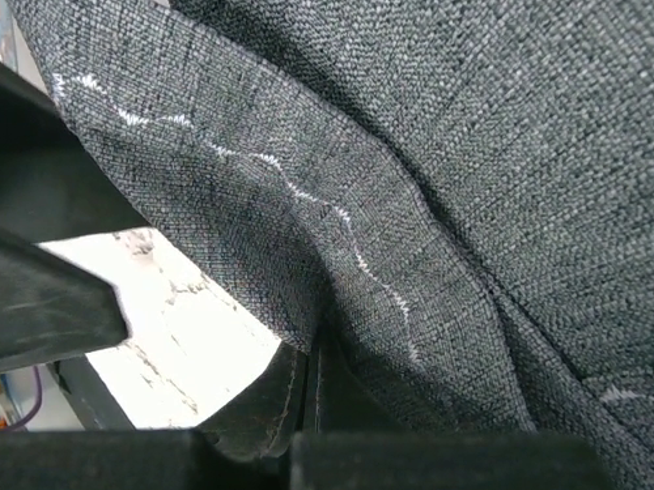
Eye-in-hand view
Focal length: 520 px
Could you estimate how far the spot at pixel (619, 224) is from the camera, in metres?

0.07 m from the camera.

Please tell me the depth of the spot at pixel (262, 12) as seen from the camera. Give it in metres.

Looks like 0.10 m.

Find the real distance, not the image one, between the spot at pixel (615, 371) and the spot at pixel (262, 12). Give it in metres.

approx 0.09 m

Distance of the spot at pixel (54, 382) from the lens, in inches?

Roughly 20 in from the viewpoint.

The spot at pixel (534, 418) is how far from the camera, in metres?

Around 0.09 m.

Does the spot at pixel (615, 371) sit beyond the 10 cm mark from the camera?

No

